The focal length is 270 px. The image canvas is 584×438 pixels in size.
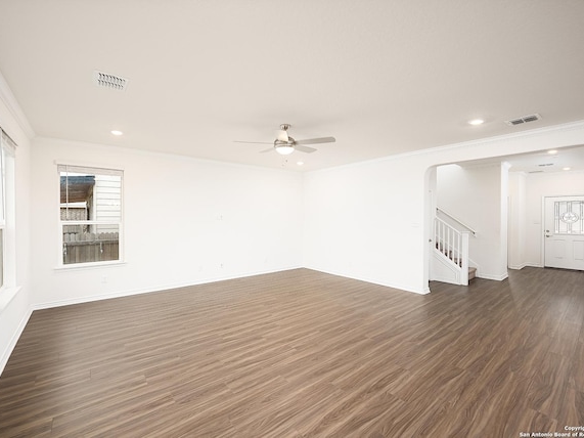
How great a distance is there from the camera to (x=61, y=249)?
4340 mm

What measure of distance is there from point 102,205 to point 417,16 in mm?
5310

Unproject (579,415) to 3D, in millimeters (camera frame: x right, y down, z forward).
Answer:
(2170, 1492, 2143)

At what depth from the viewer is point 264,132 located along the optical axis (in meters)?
4.01

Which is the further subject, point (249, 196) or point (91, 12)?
point (249, 196)

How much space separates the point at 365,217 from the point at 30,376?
5.91 meters

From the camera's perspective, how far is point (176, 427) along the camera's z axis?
1.88 metres

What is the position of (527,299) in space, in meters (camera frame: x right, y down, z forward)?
(4.25, 1.46, 5.09)

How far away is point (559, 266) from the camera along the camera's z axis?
793 centimetres

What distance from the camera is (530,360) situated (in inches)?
116

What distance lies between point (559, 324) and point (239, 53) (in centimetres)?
529

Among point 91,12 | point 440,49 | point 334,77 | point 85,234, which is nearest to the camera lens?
point 91,12

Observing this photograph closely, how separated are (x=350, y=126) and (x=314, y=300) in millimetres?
2973

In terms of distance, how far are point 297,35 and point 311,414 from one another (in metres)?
2.79

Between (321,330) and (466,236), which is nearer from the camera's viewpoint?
(321,330)

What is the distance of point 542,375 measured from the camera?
2.69 metres

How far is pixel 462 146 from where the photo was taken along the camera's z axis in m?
4.72

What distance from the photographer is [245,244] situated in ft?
21.8

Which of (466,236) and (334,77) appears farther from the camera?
(466,236)

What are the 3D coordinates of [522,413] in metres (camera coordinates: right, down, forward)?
(1.76, 1.49, 2.15)

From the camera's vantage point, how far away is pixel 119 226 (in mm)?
4901

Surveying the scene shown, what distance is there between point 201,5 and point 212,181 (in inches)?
183

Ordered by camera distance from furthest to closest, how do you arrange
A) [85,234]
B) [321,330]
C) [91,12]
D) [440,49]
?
[85,234] > [321,330] > [440,49] > [91,12]
